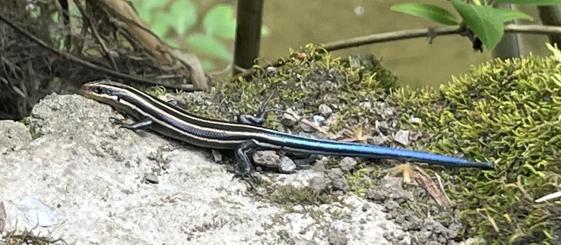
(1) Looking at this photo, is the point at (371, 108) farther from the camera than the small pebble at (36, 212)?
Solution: yes
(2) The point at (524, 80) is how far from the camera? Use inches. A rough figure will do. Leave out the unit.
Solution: 13
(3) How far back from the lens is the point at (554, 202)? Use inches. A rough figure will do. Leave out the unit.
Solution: 11
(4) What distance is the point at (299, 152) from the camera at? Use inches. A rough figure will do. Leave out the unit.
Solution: 14
